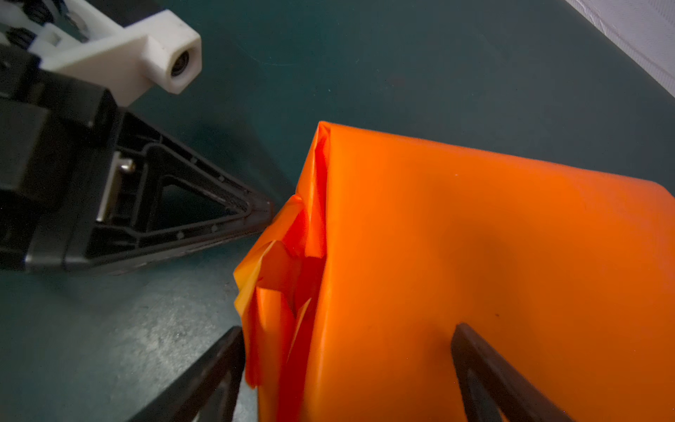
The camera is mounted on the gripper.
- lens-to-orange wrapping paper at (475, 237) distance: 4.9 inches
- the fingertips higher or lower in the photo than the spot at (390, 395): higher
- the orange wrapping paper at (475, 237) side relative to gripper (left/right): right
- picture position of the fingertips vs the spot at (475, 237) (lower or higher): lower
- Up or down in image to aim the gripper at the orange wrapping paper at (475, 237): up
